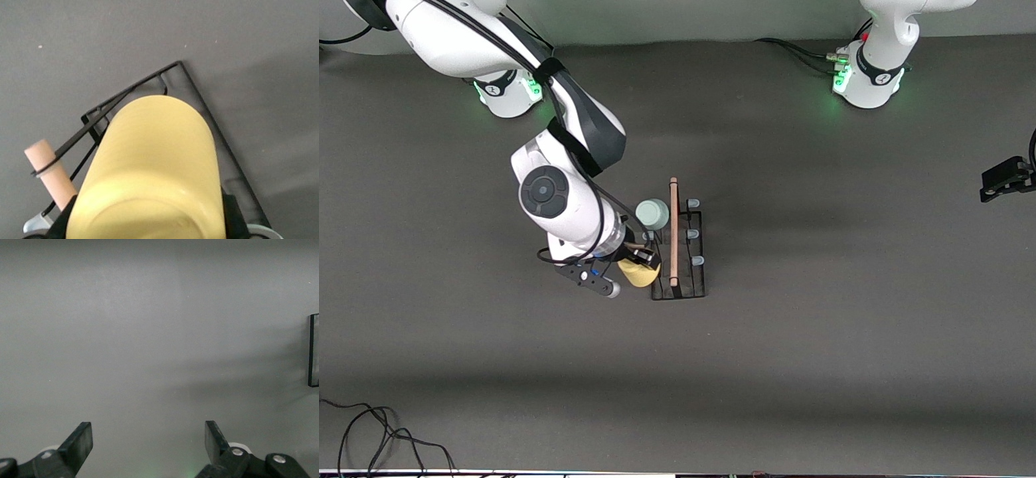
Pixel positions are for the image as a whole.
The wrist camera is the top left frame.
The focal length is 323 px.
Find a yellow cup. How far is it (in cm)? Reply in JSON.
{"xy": [145, 203], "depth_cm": 11.6}
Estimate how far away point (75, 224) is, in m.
0.12
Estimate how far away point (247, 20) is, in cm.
31.3
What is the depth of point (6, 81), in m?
0.38
